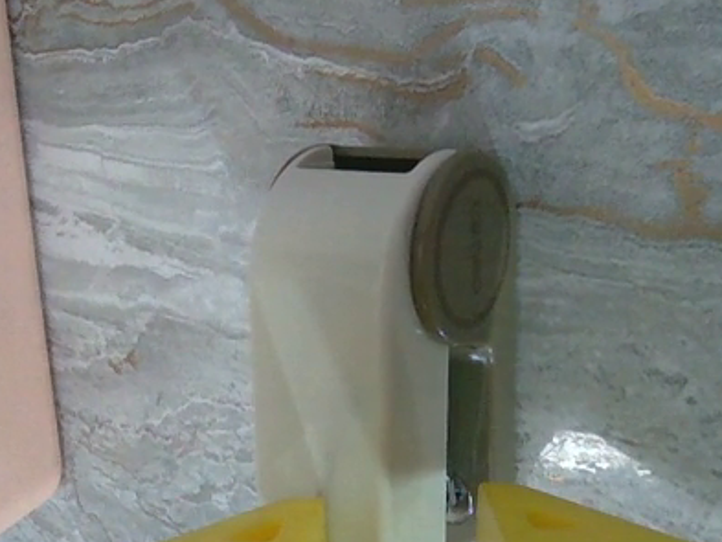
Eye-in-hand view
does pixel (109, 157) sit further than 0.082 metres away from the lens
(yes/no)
Yes.
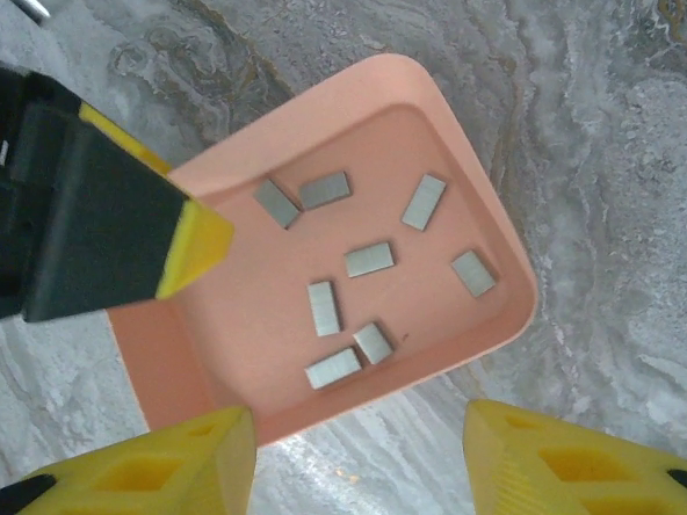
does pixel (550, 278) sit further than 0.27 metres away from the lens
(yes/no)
No.
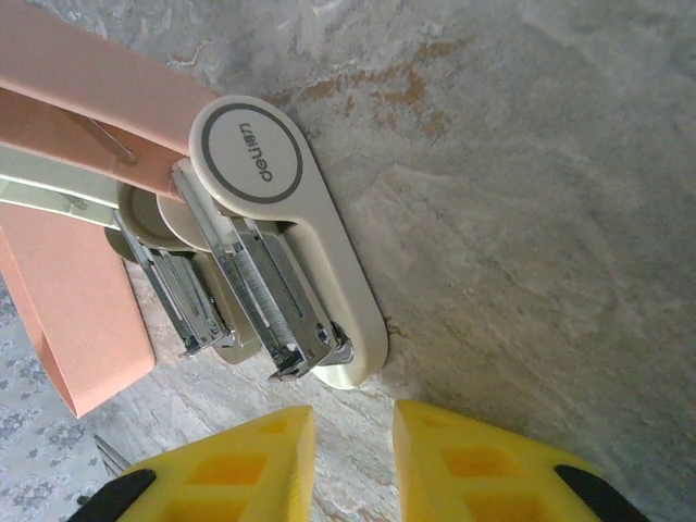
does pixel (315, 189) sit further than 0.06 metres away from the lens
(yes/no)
Yes.
